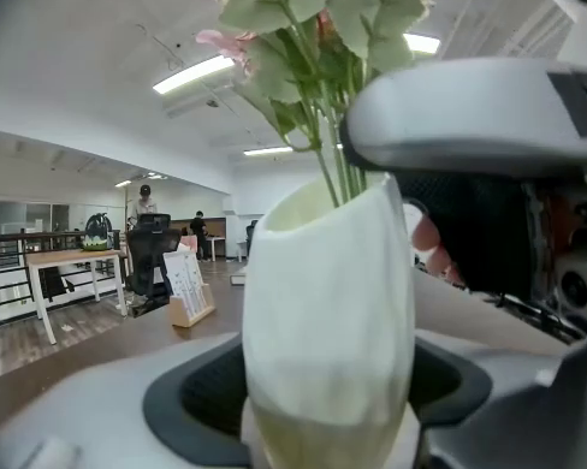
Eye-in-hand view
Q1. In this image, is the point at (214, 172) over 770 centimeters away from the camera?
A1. nope

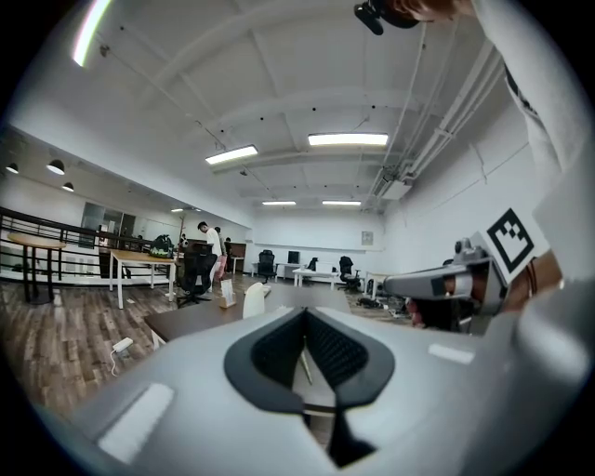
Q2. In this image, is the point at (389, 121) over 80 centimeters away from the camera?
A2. yep

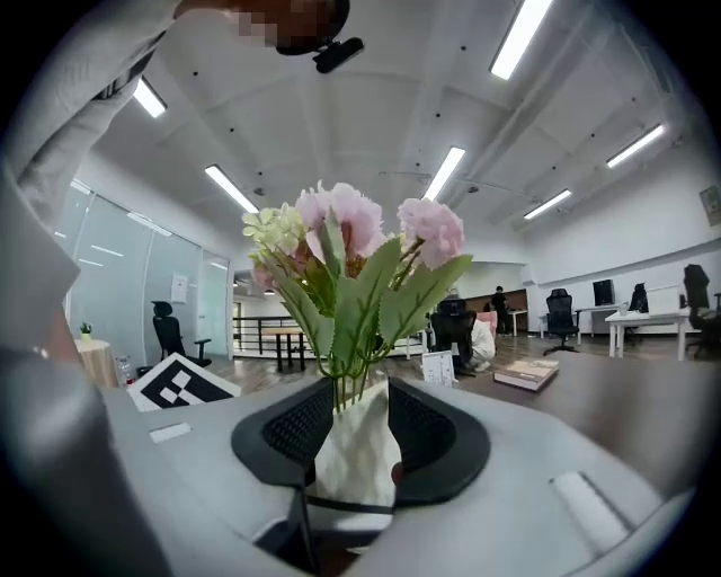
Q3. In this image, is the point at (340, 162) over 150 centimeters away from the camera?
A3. yep

